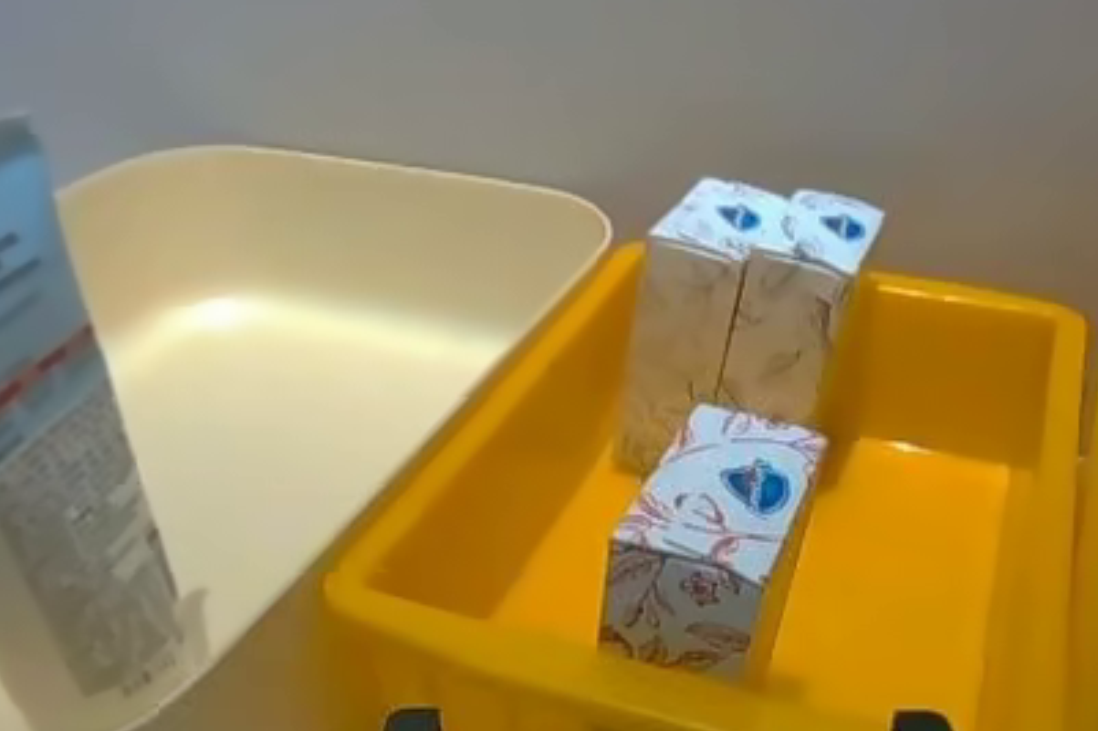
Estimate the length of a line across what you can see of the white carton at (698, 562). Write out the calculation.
True span ≈ 6.6 cm
Endpoints: (670, 666), (740, 415)
Span in the image = √((740 - 670)² + (666 - 415)²) = 261 px
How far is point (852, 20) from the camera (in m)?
0.387
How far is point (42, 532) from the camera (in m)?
0.254
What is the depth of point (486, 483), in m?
0.332
